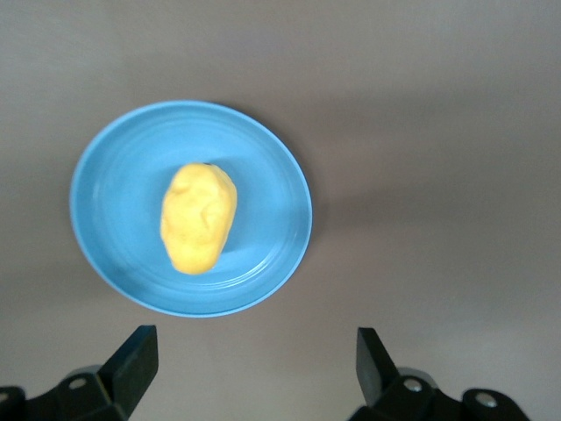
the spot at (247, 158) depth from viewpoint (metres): 0.288
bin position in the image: Not in the image
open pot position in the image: No open pot visible
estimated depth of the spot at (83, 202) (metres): 0.280
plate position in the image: (115, 158)
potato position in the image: (199, 218)
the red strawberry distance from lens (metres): Not in frame
